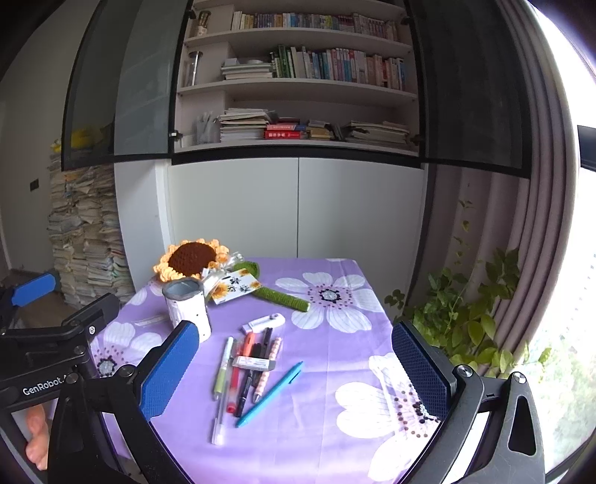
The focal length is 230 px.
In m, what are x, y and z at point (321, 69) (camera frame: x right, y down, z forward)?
(0.112, -0.809, 0.760)

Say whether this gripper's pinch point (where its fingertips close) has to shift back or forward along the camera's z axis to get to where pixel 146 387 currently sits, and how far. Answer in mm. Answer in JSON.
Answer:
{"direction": "back", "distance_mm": 72}

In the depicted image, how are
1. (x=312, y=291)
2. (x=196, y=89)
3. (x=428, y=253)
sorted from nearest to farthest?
(x=312, y=291) < (x=196, y=89) < (x=428, y=253)

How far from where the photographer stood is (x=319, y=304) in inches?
18.80

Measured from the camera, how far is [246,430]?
21.2 cm

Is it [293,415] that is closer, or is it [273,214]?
[293,415]

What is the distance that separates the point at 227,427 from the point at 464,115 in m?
0.979

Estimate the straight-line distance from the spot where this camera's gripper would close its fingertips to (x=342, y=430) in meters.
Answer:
0.203

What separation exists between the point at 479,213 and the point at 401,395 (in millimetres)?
649

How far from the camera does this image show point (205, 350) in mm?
336

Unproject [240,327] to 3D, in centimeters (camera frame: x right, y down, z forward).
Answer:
(-10.2, 13.3, 39.8)

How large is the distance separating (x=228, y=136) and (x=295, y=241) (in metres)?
0.502

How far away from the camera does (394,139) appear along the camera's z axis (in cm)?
85.6

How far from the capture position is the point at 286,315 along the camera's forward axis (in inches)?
17.31

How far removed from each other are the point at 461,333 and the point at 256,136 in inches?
38.31

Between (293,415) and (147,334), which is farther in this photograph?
(147,334)

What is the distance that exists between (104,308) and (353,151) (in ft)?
2.875

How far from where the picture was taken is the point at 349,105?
0.967 meters

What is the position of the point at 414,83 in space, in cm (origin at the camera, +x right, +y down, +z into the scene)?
(50.9, -73.4, 68.4)

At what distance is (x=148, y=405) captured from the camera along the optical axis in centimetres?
5.5

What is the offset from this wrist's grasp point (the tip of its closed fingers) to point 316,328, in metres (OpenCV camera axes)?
(0.036, 0.099, 0.274)

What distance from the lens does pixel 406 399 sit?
0.798ft

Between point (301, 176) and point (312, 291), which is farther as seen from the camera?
point (301, 176)

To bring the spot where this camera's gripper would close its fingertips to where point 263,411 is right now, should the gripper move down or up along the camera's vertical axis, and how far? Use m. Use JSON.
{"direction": "down", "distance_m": 0.163}

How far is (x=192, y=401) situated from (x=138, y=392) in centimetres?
25.5

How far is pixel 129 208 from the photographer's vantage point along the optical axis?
0.750 metres

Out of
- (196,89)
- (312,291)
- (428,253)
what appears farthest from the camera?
(428,253)
